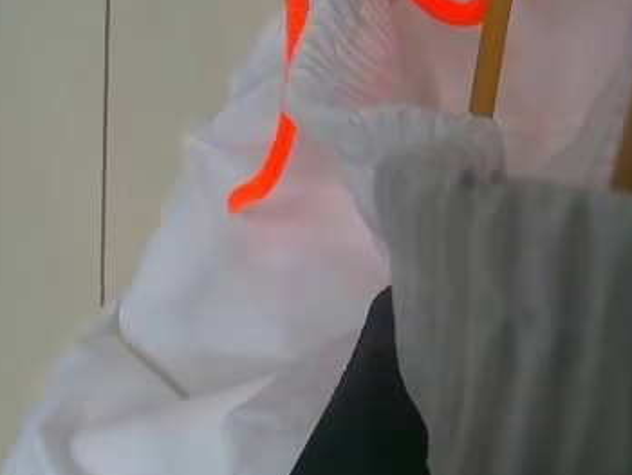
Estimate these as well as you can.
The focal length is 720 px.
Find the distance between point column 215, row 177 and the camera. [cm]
21.5cm
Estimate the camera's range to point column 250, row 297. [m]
0.194m
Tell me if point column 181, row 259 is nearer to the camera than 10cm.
no
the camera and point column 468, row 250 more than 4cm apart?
yes
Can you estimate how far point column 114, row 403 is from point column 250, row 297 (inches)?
2.0in
